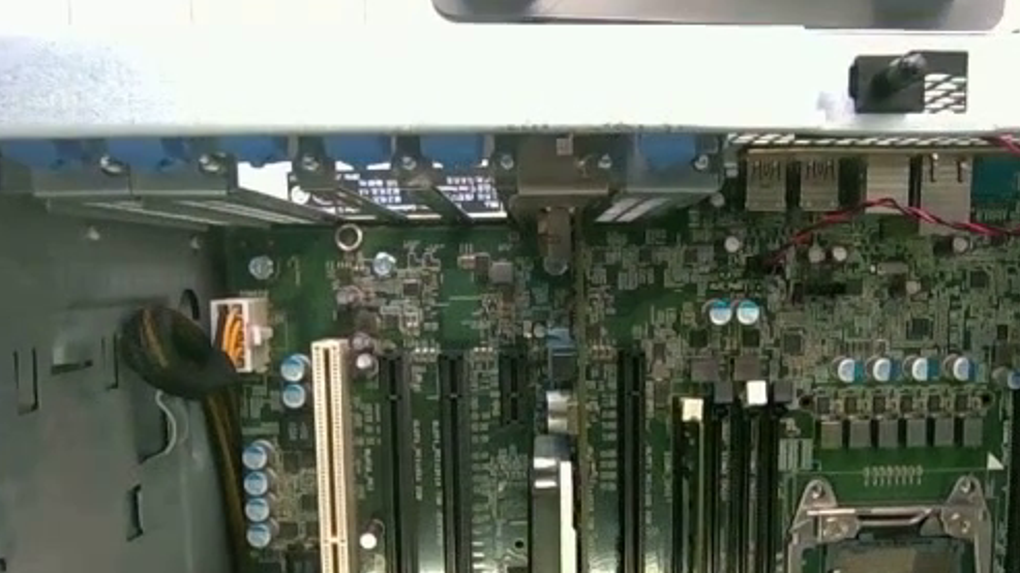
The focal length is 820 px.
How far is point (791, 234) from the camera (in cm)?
28.1
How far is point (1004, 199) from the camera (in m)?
0.284
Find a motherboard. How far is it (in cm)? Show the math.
Location: (735, 418)
Opposite edges: (245, 431), (1018, 442)
Size in the image = √((1018 − 245)² + (442 − 431)²) = 773 px
Physical size ≈ 27.6 cm
Distance = focal length × physical size ÷ size in the image = 820 × 27.6 ÷ 773 = 29.3 cm
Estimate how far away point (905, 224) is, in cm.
28.4
